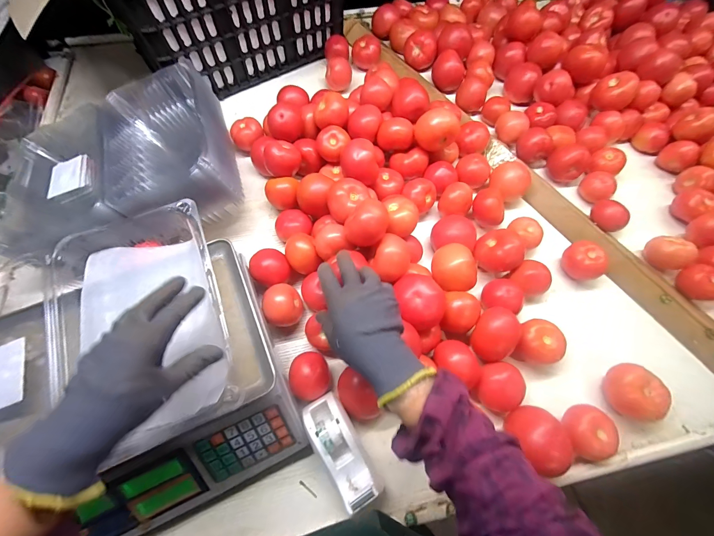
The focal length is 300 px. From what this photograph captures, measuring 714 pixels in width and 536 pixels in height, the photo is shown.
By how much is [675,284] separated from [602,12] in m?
0.749

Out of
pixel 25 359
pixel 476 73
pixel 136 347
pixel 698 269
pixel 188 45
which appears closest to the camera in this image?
pixel 136 347

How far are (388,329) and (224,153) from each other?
417mm

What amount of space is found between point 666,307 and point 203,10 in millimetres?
1041

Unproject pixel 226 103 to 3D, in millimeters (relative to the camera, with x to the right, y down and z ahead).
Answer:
(-328, -412, 759)

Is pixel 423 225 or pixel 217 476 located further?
pixel 423 225

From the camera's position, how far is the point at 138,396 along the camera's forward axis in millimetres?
246

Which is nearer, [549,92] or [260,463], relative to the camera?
[260,463]

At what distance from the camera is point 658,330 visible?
527 mm

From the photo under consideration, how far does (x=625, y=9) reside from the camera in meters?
0.819

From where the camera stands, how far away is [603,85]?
2.247ft

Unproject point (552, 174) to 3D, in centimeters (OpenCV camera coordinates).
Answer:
(43.1, -20.7, 66.9)

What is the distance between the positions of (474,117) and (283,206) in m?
0.530

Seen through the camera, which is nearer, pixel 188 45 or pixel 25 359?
pixel 25 359

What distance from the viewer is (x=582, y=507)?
3.604 feet

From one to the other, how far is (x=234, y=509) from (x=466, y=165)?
2.301 feet

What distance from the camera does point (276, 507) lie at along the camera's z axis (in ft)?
1.384

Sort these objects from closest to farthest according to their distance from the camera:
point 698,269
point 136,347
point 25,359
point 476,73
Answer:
1. point 136,347
2. point 25,359
3. point 698,269
4. point 476,73

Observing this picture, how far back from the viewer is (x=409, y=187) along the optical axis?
23.17 inches

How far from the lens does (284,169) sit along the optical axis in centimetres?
57.8

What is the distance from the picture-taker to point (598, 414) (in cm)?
43.1

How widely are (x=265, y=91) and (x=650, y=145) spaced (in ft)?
3.038

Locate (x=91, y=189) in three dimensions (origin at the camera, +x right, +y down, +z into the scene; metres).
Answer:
(-0.458, -0.135, 0.523)
